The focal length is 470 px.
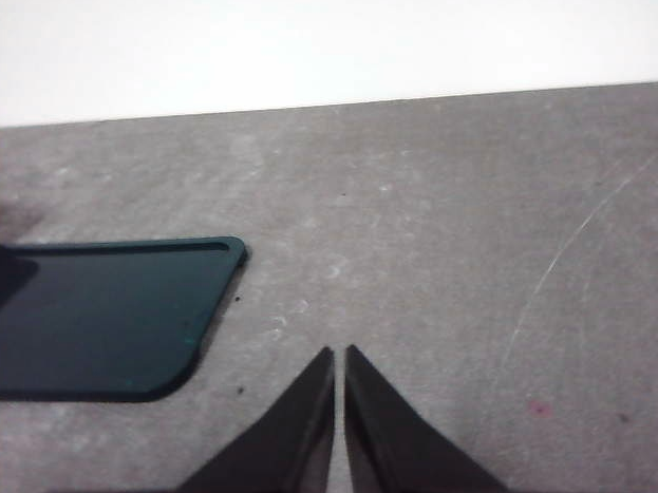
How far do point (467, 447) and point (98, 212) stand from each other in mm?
417

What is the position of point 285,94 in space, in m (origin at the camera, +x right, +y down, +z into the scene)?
(-0.063, -0.221, 0.695)

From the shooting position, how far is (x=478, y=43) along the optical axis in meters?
0.623

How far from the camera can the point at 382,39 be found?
2.086 feet

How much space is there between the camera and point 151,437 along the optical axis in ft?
0.832

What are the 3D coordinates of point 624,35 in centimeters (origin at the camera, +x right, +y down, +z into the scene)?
(37.1, -26.5, 59.2)

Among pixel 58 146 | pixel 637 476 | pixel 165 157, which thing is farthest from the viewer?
pixel 58 146

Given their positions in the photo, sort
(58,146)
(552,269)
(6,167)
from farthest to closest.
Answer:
(58,146), (6,167), (552,269)

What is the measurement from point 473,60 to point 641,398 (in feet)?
1.693

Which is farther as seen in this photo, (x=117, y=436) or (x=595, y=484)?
(x=117, y=436)

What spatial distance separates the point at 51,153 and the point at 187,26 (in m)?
0.254

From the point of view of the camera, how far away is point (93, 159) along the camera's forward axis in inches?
24.20

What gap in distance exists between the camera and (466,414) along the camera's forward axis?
240 millimetres

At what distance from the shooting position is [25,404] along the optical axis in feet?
0.931

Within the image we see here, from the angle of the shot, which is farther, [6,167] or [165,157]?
[6,167]

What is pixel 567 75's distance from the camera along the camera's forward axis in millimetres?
628

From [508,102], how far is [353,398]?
0.598 metres

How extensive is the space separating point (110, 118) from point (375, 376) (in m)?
0.775

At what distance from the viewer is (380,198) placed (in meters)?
0.438

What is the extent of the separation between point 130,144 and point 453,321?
0.527m

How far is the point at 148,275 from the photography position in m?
0.375

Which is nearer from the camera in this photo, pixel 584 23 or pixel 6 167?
pixel 584 23

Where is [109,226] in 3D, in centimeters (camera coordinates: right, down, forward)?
(-20.9, -1.9, 45.9)
